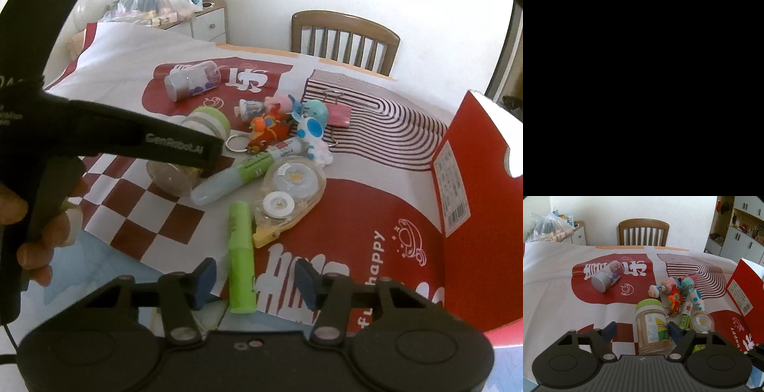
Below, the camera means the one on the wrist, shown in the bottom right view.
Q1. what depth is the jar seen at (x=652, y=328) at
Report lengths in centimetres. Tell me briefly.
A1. 13.3 cm, roughly.

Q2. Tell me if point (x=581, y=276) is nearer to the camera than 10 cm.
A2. No

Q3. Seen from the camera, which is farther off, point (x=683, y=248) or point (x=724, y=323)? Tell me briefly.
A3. Point (x=683, y=248), I'd say.

